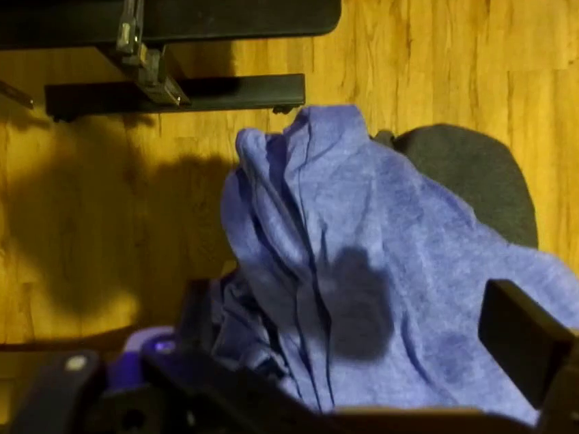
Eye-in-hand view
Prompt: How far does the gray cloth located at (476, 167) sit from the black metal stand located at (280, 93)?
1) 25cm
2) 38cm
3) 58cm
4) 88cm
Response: 4

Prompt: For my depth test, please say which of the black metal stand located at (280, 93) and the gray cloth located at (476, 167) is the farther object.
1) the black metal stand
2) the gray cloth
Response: 1

